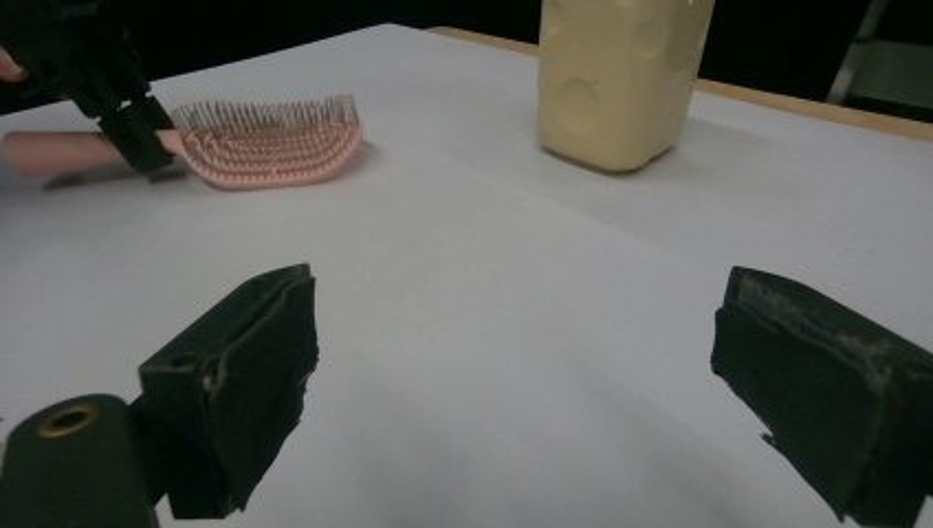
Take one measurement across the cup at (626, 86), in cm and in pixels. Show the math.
Actual size: about 9.7 cm
Edges: (538, 86), (694, 86)
Apparent size = 694 - 538 = 156 px
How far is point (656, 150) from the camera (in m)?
0.309
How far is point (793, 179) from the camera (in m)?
0.297
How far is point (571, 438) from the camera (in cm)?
16.6
